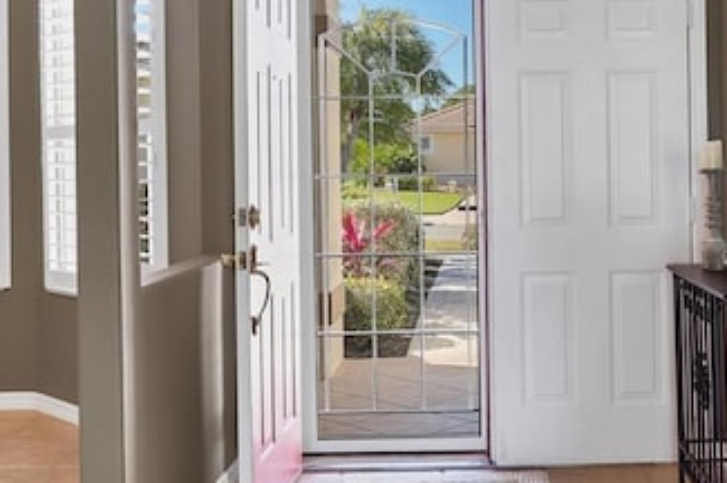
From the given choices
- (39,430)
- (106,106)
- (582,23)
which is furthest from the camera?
(39,430)

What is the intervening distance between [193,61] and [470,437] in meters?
2.07

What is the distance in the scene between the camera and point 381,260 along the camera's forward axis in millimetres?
4549

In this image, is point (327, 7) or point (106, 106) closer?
point (106, 106)

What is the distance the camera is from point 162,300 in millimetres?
3243

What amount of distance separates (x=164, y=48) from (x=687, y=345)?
252 centimetres

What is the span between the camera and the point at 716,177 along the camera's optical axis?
139 inches

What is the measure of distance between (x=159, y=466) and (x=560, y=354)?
66.6 inches

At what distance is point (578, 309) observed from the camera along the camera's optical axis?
4046mm

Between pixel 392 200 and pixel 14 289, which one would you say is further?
pixel 14 289

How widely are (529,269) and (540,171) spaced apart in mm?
419

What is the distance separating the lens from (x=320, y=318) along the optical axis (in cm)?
454

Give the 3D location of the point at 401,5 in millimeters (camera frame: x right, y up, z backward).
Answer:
(173, 1086, -4399)

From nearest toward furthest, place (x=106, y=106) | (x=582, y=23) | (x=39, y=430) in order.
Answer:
(x=106, y=106)
(x=582, y=23)
(x=39, y=430)

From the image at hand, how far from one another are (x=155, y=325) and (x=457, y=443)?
69.1 inches

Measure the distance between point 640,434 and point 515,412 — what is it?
540mm

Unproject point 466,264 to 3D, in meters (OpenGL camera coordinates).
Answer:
(0.48, -0.11, -4.54)

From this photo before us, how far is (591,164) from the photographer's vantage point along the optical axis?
3.99 meters

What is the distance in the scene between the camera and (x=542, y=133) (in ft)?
13.1

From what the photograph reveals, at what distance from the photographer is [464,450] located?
436 cm

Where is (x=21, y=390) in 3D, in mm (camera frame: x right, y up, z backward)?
(-1780, -768, -5500)

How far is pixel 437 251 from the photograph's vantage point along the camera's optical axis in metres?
4.54
